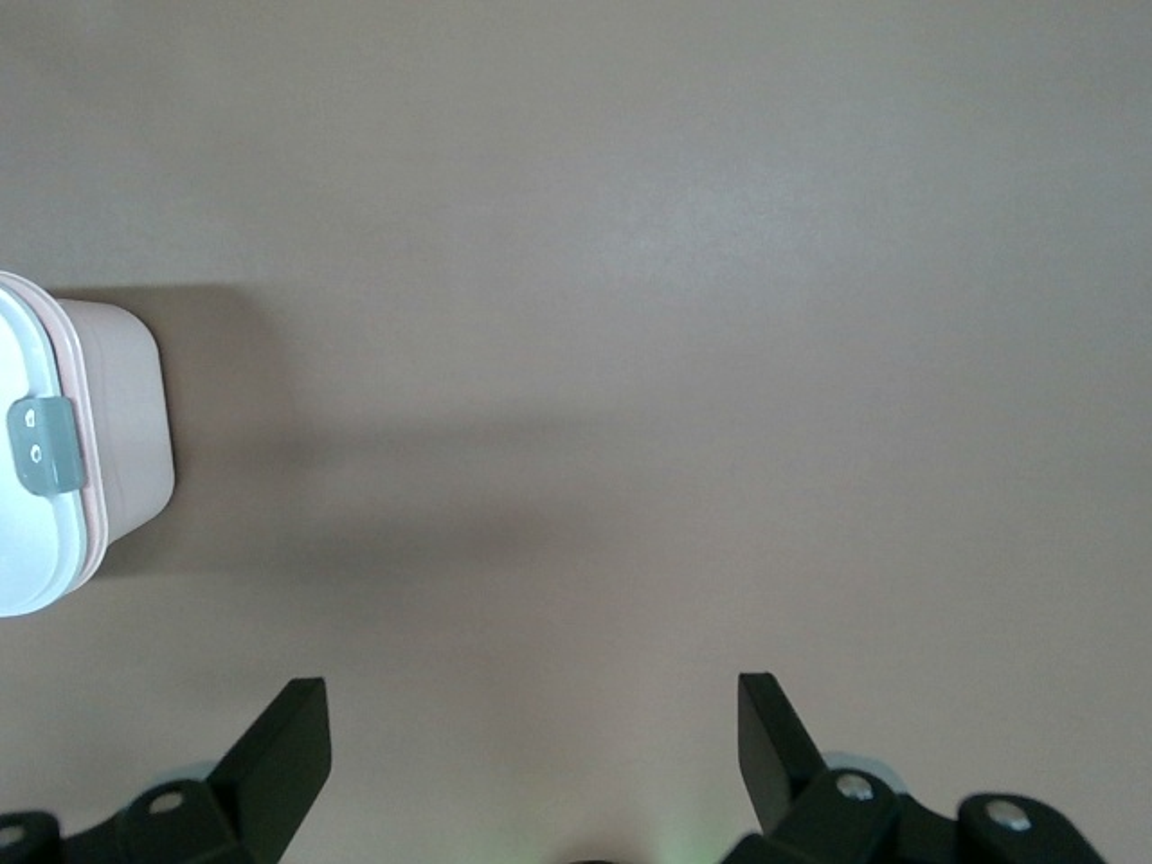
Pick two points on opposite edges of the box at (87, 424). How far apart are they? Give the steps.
Real span ≈ 20.7 cm
Endpoints: (87, 303), (87, 578)
Span in the image = 578 − 303 = 275 px
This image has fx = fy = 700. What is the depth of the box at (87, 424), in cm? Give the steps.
Distance from the camera = focal length × real span ÷ span in the image = 700 × 20.7 ÷ 275 = 52.7 cm
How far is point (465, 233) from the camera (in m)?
0.585
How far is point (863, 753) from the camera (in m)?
0.654
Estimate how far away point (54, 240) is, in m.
0.596
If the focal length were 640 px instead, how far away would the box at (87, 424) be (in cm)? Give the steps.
Distance from the camera = focal length × real span ÷ span in the image = 640 × 20.7 ÷ 275 = 48.2 cm
